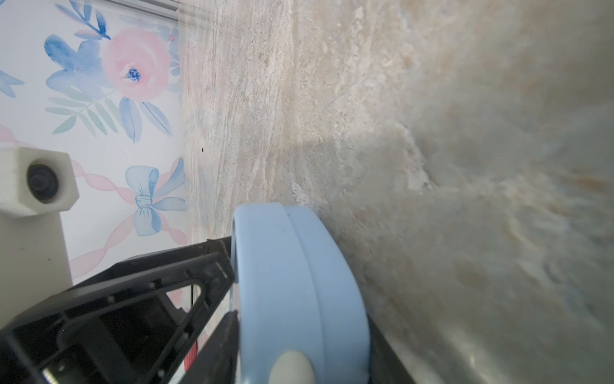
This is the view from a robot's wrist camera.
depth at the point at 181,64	48.1 cm
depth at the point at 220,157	28.7 cm
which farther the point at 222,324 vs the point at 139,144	The point at 139,144
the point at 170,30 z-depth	54.3 cm
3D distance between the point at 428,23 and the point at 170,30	64.3 cm
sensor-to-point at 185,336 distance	12.0 cm
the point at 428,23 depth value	8.3 cm
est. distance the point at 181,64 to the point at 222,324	53.0 cm
